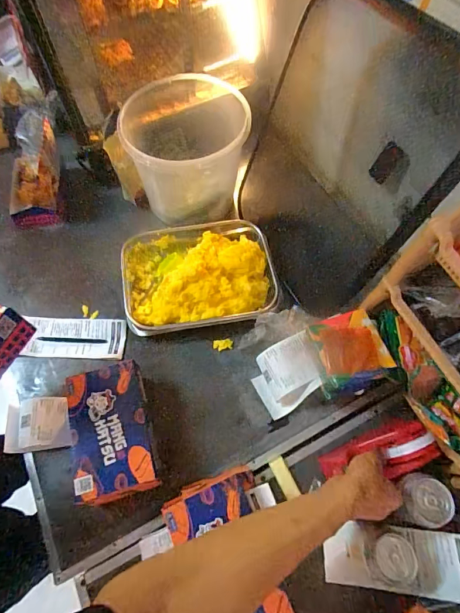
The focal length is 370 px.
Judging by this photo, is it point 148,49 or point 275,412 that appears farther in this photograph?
point 148,49

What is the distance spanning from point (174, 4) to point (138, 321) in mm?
614

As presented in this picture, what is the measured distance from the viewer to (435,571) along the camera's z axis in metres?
0.58

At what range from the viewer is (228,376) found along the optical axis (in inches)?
26.40

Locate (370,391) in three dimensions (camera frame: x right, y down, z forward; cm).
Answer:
(22.5, 13.5, 64.8)

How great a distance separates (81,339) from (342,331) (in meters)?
0.47

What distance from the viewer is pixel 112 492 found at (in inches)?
19.96

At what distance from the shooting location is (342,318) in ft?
1.95

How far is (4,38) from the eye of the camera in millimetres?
885

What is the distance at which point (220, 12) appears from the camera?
687 millimetres

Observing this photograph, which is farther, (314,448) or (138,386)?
(314,448)

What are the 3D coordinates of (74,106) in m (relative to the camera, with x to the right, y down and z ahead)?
(-0.348, -0.447, 0.745)

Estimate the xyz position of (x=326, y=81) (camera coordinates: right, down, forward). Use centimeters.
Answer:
(19.1, -46.4, 73.5)

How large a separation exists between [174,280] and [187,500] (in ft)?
1.13

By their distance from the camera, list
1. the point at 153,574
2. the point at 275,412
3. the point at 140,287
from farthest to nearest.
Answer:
the point at 140,287
the point at 275,412
the point at 153,574

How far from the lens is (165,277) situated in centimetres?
66.5

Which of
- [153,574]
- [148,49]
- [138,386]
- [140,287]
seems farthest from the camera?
[148,49]

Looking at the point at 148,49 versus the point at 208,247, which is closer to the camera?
the point at 208,247

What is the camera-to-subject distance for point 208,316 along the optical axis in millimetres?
662

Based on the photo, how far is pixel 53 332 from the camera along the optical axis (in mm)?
688

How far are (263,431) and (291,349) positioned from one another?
0.475ft

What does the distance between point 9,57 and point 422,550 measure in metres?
1.39

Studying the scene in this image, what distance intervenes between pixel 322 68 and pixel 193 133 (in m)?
0.30
